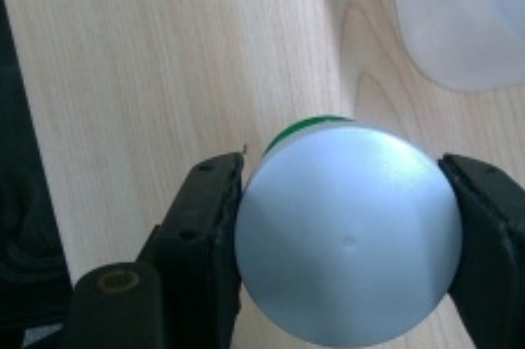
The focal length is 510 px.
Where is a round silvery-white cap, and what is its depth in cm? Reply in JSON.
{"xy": [348, 223], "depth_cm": 8.6}
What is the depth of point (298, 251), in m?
0.087
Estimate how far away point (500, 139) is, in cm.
20.9
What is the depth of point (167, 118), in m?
0.205
